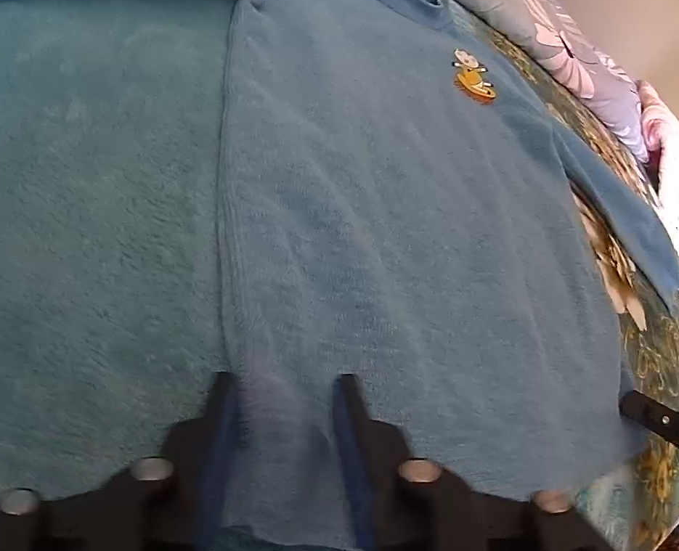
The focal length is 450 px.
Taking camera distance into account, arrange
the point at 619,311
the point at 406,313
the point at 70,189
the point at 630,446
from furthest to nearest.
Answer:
1. the point at 619,311
2. the point at 630,446
3. the point at 406,313
4. the point at 70,189

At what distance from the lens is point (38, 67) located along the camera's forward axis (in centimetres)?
13.5

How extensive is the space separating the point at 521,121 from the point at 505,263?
0.591 ft

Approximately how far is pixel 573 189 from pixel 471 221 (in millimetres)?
229

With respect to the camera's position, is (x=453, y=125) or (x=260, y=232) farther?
(x=453, y=125)

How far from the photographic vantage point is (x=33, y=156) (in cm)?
12.0

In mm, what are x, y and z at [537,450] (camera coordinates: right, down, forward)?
(97, 83, 187)

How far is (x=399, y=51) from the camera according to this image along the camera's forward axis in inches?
11.94

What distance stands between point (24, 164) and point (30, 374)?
7.2 centimetres

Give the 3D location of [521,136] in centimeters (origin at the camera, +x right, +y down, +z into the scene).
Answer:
(16.0, -11.7, 35.1)

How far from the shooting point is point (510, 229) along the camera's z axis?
26.2 cm

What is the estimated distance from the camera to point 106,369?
0.109 metres

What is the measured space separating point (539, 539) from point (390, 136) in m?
0.209

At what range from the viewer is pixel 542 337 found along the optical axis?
232mm

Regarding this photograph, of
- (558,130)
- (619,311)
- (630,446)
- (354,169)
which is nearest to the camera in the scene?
(354,169)

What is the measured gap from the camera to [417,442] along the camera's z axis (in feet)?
0.498

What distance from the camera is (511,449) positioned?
177 mm

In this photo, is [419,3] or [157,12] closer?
[157,12]

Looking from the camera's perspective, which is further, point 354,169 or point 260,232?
point 354,169

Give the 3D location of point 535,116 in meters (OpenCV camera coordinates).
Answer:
(0.180, -0.140, 0.357)

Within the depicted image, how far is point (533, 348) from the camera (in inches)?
8.63

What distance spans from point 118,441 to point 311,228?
0.340 ft

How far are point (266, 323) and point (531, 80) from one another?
1.835ft
